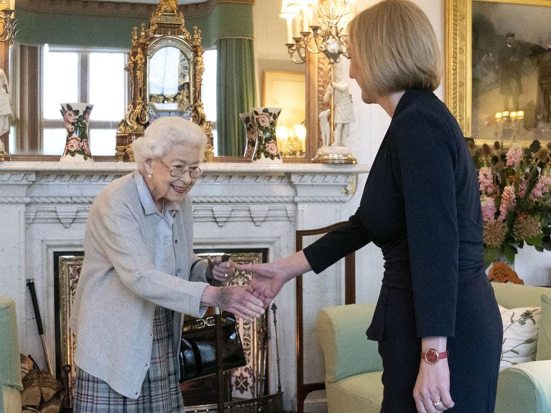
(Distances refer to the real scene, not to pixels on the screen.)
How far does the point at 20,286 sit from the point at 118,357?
1896 mm

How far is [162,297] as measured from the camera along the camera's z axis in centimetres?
200

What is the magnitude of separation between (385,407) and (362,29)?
85 centimetres

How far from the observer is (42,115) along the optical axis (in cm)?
382

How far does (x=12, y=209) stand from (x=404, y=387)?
2.83 m

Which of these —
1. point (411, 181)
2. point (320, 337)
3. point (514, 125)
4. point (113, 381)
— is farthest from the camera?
point (514, 125)

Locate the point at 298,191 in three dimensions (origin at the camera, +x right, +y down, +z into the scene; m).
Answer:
(0.13, -0.09, 4.05)

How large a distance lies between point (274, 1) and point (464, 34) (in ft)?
4.07

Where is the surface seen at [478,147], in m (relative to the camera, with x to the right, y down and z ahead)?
(1.29, -0.38, 4.40)

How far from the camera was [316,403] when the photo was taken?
13.6 ft

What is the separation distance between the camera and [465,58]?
4398 mm

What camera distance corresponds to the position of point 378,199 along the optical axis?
1.52 m

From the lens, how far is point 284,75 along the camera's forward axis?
4.13 meters

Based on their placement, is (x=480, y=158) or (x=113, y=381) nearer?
(x=113, y=381)

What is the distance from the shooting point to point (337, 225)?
377cm

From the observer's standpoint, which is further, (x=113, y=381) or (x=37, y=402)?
(x=37, y=402)

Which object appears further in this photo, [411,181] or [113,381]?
[113,381]

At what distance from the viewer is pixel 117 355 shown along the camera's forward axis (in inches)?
82.2

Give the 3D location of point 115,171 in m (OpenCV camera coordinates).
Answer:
(-0.87, -0.19, 3.77)

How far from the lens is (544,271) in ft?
15.0

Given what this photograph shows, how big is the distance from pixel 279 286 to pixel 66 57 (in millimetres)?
2367

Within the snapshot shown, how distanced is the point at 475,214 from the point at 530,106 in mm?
3376

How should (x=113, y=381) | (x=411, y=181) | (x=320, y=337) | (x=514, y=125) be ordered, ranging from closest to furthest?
(x=411, y=181) < (x=113, y=381) < (x=320, y=337) < (x=514, y=125)
